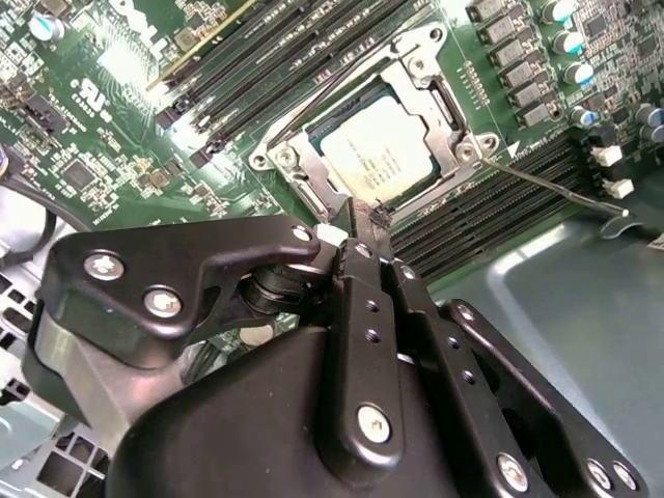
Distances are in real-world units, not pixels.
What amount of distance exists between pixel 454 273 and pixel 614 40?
0.422 ft

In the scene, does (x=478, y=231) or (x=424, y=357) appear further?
(x=478, y=231)

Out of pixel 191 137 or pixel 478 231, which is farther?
pixel 478 231

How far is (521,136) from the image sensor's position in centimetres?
19.4

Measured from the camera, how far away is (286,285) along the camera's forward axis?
109 millimetres

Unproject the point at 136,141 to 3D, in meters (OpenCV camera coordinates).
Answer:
(-0.089, -0.048, 0.187)

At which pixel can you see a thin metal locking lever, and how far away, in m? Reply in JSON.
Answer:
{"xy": [550, 187], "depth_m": 0.203}

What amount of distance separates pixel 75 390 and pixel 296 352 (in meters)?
0.038

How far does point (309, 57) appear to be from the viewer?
0.171 m

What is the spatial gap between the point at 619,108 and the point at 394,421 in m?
0.199

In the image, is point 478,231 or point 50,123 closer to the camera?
point 50,123

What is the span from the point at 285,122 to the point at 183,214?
0.070 meters

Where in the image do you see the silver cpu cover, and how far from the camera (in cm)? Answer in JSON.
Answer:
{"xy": [420, 53], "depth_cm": 17.1}

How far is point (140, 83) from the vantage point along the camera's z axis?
17.5 centimetres

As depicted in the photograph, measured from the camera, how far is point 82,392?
6.7cm

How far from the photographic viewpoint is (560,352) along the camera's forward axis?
172 millimetres

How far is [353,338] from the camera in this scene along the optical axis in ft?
0.259

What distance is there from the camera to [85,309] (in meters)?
0.064

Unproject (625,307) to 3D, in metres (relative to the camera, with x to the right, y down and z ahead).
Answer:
(0.124, 0.026, 0.171)
